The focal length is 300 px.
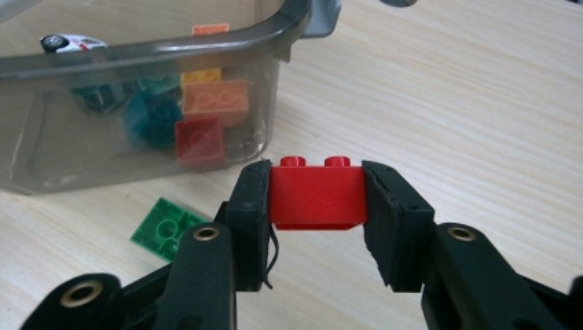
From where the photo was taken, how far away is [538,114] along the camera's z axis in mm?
262

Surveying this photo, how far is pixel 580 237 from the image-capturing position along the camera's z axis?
0.696 ft

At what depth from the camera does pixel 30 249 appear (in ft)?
0.655

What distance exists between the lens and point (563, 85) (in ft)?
0.910

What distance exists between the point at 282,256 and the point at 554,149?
241 mm

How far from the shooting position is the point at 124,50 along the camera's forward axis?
0.106 m

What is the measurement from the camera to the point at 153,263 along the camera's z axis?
0.197 m

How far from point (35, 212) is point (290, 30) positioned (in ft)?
0.731

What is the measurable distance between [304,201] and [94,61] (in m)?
0.088

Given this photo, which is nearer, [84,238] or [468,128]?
[84,238]

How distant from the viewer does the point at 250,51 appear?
0.112m

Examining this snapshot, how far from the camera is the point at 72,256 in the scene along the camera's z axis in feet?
0.650

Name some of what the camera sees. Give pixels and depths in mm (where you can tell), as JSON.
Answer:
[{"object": "red two-stud brick", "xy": [316, 198], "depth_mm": 94}, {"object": "clear bin", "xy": [136, 147]}]

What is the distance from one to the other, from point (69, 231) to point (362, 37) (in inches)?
11.83

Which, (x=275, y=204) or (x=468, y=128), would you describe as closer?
(x=275, y=204)

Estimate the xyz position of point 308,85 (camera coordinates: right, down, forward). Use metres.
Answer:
(0.017, -0.072, 0.269)

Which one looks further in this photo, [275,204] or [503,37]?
[503,37]

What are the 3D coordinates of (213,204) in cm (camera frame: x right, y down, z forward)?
(-5.5, 2.8, 21.7)
